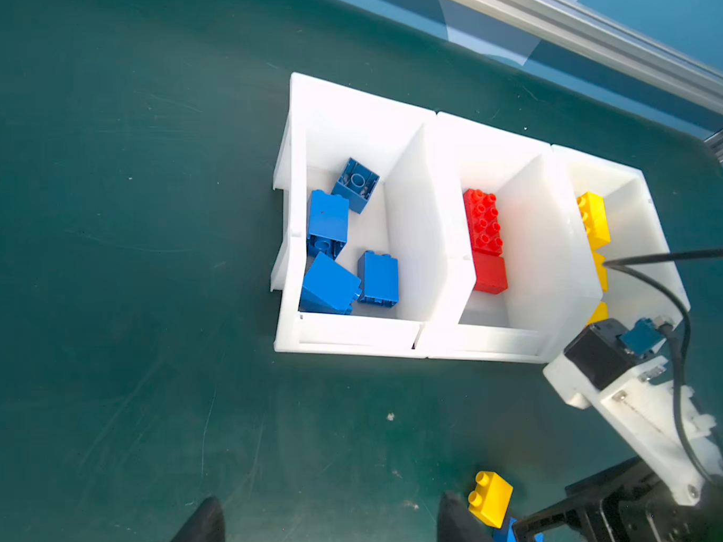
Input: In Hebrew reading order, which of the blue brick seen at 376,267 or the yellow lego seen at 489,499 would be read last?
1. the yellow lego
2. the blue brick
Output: 2
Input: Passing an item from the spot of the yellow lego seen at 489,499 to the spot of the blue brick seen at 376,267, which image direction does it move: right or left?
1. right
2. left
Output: 2
